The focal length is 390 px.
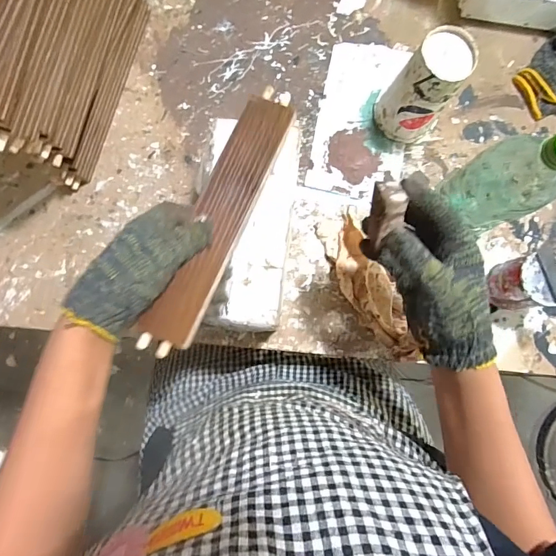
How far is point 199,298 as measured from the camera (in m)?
0.355

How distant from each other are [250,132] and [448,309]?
0.248m

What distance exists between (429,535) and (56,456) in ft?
0.934

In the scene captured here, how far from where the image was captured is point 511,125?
556 mm

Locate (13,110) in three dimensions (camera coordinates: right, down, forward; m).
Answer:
(-0.253, -0.160, 0.375)

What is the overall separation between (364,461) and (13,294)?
493 mm

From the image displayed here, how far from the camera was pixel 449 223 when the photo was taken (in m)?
0.332

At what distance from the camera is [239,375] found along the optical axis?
57.9cm

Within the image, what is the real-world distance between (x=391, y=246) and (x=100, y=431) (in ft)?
4.432

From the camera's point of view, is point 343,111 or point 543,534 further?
point 343,111

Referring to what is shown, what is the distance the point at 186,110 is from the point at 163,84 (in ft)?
0.167

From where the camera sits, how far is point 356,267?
19.56 inches

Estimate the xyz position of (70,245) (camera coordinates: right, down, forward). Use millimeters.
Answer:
(-277, -44, 523)

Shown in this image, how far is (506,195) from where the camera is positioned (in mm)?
386

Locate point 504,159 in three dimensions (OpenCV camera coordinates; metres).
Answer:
(0.222, -0.116, 0.385)

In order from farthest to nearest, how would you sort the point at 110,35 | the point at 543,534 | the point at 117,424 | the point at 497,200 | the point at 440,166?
the point at 117,424 → the point at 440,166 → the point at 110,35 → the point at 497,200 → the point at 543,534

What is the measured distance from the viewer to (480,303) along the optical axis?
32.4 centimetres

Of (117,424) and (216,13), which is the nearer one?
(216,13)

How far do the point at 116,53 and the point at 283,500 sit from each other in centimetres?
54.4

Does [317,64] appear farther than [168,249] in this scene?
Yes

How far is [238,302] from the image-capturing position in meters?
0.410

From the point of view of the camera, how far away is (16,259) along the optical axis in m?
0.524

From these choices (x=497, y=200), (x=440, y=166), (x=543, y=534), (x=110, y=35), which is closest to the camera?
(x=543, y=534)
